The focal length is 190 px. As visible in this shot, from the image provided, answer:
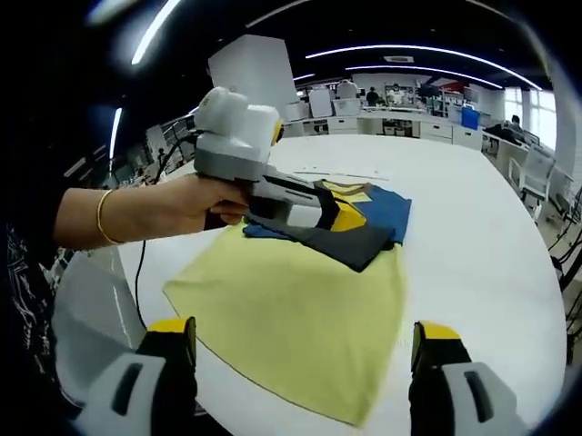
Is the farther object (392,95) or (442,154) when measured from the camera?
(392,95)

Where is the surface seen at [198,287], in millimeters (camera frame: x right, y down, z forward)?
(-167, 90, 274)

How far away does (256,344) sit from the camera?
187 millimetres

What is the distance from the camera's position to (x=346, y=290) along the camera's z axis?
226 millimetres

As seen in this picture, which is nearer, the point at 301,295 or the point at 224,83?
the point at 301,295

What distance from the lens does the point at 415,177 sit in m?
0.433

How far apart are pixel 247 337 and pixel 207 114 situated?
0.751 feet

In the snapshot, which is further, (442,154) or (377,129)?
(377,129)

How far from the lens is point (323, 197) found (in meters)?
0.202

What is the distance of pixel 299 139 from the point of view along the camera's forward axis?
3.557ft

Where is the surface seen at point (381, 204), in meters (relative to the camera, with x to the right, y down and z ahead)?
(0.158, -0.055, 0.350)

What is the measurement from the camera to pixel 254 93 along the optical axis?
227.1 cm

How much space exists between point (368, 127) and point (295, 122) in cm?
105.1

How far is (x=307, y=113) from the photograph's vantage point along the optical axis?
2318 mm

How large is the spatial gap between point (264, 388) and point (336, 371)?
0.075 m

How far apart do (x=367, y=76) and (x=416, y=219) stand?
6.558 metres

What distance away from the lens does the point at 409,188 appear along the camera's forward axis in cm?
39.2

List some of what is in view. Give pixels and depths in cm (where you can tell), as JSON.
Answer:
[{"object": "garment", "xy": [300, 309], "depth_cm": 21.7}, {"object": "white table", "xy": [474, 245]}]
